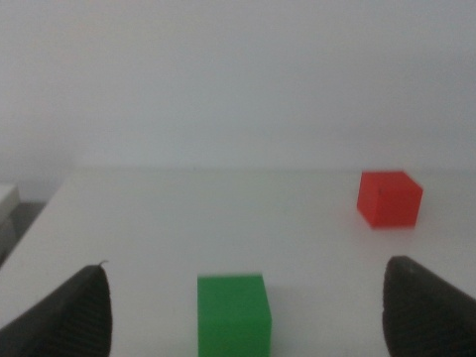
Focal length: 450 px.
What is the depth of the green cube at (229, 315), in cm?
30.2
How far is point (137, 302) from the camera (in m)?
0.38
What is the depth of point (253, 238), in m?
0.47
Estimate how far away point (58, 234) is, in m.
0.48
